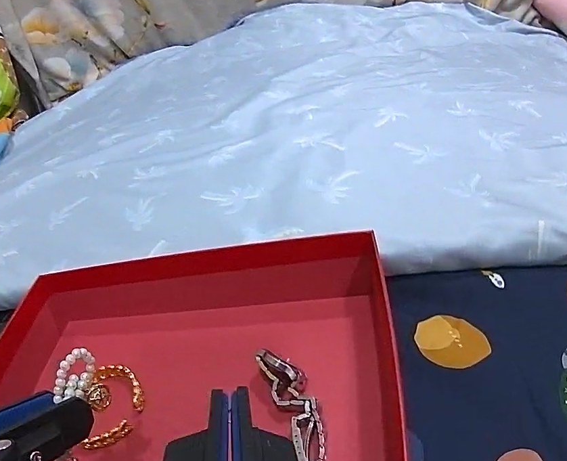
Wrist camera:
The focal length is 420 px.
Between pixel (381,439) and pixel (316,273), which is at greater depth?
Pixel (316,273)
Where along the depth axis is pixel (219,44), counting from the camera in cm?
88.6 centimeters
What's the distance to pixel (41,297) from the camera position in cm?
27.3 centimeters
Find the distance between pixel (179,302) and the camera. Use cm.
27.5 centimeters
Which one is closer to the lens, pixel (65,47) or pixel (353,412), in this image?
Pixel (353,412)
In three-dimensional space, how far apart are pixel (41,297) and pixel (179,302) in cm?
11.0 centimeters
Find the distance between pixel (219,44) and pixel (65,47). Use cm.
42.8 centimeters
